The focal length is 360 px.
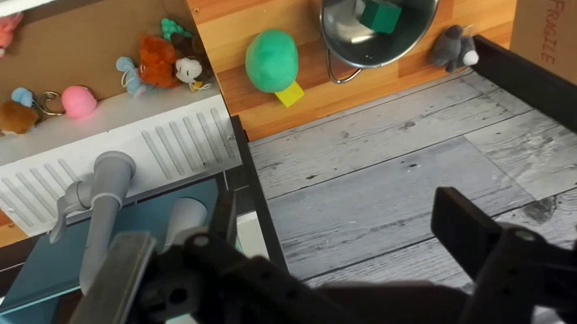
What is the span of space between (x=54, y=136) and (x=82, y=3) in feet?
0.560

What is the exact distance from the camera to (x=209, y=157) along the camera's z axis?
1.645ft

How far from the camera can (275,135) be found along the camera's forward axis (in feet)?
1.614

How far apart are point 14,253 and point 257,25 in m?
0.451

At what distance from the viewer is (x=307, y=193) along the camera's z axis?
403 millimetres

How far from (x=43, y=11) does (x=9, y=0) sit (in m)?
0.077

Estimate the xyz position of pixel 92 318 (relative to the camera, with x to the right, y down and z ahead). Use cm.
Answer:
(-4.3, 3.5, 7.9)

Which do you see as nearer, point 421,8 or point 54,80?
point 421,8

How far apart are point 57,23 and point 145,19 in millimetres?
103

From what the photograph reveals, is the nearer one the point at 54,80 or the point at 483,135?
the point at 483,135

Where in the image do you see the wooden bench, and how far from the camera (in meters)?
[229, 14], 0.397 meters

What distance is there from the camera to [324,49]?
0.442m

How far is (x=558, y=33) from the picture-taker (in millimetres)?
847

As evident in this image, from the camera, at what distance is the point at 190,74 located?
44.9cm

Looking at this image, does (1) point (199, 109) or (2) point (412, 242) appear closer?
(2) point (412, 242)

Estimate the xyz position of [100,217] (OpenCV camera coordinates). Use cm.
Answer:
(-20.8, 6.2, 39.8)

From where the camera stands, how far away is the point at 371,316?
3.20 inches

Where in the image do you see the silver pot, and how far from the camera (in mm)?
(346, 30), 427 mm

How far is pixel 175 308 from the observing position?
3.56 inches
